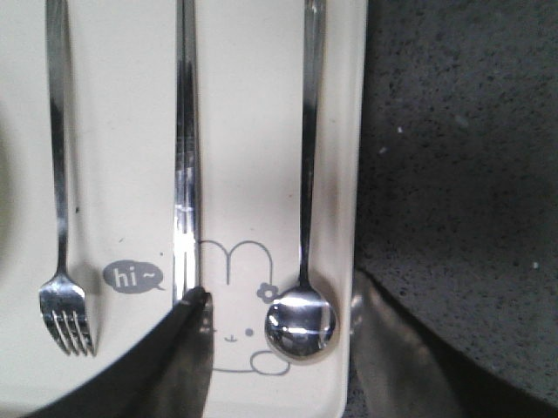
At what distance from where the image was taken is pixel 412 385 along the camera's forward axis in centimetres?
6.9

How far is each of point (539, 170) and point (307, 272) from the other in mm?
120

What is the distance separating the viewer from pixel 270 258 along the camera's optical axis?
0.718 feet

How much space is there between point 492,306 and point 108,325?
0.647 ft

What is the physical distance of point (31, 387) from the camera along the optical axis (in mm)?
239

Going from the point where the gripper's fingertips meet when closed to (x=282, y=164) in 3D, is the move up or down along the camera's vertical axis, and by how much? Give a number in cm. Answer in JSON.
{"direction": "up", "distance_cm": 4.9}

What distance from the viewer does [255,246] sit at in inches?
8.62

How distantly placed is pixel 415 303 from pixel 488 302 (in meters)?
0.04

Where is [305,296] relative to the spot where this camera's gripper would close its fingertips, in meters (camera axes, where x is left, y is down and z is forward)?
(-0.012, 0.017, 0.099)

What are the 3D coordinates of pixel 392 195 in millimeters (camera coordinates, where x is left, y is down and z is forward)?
(-57, -2, 212)

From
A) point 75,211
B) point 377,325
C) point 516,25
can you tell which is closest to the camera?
point 377,325

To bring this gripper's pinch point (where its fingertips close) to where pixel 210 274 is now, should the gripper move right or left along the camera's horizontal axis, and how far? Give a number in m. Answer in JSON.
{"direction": "left", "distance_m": 0.037}

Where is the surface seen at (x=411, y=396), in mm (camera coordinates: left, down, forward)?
(-21, 31, 67)

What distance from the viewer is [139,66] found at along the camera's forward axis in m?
0.21

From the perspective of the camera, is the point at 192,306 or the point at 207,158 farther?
the point at 207,158

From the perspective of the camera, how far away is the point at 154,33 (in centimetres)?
21.0

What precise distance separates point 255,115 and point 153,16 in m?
0.07

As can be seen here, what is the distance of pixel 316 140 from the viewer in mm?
210

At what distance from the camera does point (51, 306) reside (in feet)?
0.71

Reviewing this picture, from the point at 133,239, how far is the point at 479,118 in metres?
0.18

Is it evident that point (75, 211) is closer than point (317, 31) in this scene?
No

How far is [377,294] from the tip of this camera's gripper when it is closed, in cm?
2.7

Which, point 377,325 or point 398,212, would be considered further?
point 398,212

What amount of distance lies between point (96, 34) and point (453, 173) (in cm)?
18.7

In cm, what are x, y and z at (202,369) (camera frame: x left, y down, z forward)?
(1.6, 3.7, 9.5)

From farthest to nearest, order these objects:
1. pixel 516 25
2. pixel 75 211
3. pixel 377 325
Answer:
1. pixel 75 211
2. pixel 516 25
3. pixel 377 325

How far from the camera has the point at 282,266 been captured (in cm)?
21.9
